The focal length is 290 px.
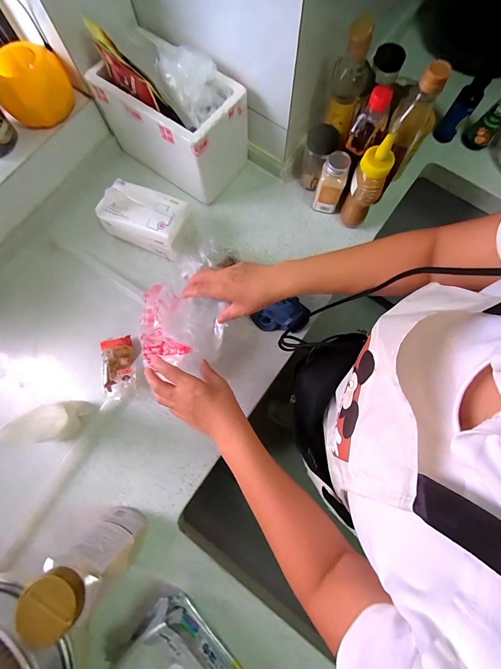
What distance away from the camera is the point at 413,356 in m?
0.257

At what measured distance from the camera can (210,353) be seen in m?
0.524

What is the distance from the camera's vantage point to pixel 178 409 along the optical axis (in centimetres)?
40.5

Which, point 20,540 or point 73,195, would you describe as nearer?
point 20,540

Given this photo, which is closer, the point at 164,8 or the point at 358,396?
the point at 358,396

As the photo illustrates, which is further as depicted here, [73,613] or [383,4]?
[383,4]

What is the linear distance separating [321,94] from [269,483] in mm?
714

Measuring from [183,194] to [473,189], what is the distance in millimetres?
646

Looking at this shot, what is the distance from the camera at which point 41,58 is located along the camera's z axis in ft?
1.618

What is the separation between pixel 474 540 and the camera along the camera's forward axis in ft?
0.455

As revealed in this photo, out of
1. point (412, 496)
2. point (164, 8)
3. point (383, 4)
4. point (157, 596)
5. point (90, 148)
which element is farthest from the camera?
point (383, 4)

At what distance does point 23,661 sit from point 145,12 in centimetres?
96.8

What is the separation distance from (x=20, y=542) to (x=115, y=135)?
0.789 m

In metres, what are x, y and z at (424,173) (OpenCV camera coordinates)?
(0.406, -0.374, 0.688)

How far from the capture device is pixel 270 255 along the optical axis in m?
0.619

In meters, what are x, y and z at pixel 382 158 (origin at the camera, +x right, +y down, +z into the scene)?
(0.217, -0.290, 0.486)

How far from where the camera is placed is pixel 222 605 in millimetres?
471

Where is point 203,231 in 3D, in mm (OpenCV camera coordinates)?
(-97, -213, 611)

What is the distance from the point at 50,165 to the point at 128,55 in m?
0.258

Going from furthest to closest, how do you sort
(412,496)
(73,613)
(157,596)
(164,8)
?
(164,8) → (157,596) → (73,613) → (412,496)

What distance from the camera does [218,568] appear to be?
48.9 cm

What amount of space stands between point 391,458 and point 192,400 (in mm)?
254

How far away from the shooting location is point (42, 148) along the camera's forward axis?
58.3cm
